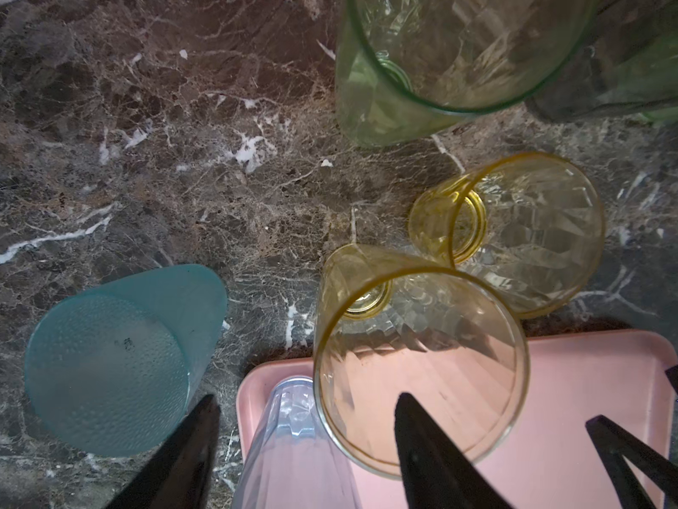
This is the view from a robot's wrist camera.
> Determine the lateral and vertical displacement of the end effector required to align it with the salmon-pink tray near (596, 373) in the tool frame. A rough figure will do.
26cm to the right, 12cm down
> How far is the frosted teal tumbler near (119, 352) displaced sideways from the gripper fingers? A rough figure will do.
9cm to the left
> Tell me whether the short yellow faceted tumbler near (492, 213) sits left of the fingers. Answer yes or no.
No
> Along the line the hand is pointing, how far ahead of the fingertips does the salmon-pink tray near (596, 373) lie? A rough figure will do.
About 12cm
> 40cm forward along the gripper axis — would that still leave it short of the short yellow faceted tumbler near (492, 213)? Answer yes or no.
No
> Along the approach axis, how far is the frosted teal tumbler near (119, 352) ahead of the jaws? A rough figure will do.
About 4cm
